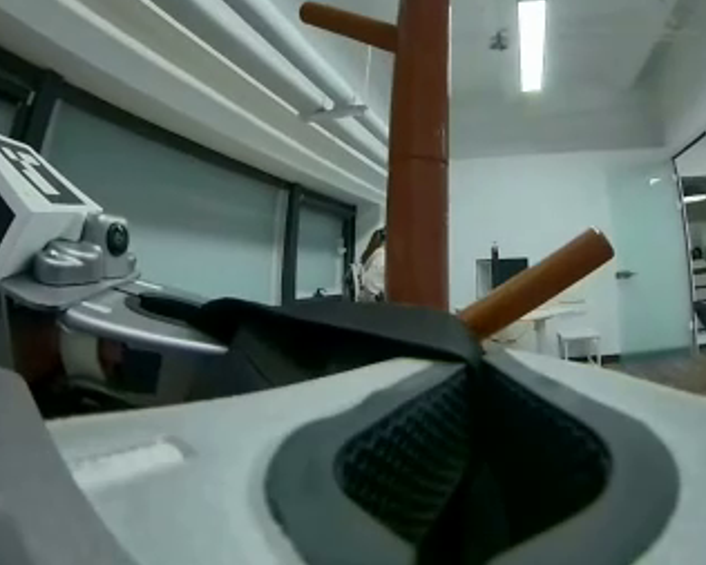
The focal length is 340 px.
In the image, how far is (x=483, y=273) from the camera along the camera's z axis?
3.040 meters

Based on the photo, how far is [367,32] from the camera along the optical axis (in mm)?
185

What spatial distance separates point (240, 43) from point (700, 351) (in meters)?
5.170

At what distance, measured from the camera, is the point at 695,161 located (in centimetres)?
236.9

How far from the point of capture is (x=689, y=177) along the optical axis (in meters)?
2.573

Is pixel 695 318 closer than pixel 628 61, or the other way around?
pixel 628 61

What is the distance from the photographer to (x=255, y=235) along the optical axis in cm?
252.7

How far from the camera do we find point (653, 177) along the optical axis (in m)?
2.846

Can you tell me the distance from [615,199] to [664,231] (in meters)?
0.741

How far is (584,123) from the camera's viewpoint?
3.191 m

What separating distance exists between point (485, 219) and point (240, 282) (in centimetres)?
283.6

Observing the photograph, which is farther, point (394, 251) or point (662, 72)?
point (662, 72)

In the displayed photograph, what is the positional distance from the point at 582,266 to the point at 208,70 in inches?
72.78

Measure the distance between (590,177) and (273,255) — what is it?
3574 mm

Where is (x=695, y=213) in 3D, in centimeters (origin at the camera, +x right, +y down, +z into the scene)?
(391.1, -57.5, 257.2)

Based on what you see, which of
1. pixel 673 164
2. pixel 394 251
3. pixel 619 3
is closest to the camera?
pixel 394 251

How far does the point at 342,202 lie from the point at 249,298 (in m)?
1.392

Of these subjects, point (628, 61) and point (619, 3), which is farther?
point (628, 61)

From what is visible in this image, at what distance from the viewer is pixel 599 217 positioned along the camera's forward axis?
3211mm

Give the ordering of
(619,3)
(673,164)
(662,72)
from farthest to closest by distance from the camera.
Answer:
1. (673,164)
2. (662,72)
3. (619,3)

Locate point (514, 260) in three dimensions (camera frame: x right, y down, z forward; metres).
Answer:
(1.431, -0.155, 2.826)

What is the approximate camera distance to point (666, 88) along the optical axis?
2306 millimetres

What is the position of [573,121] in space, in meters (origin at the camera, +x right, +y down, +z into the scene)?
(2.670, -1.944, 3.253)
